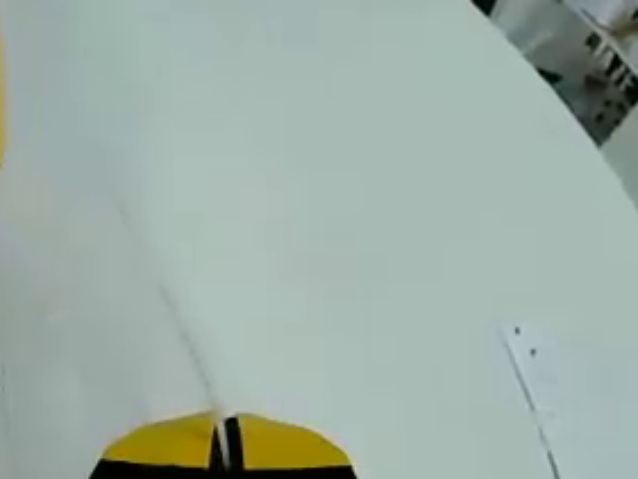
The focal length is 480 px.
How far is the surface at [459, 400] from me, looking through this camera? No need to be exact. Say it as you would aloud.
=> Four hundred sixty-four millimetres.
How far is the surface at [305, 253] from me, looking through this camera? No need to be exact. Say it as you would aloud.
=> Four hundred ninety-three millimetres.
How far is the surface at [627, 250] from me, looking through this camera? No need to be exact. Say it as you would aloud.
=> Seven hundred eighty-three millimetres.
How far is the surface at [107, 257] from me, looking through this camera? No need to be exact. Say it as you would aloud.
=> Four hundred two millimetres.
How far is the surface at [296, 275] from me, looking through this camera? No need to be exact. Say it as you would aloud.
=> Four hundred seventy-four millimetres.
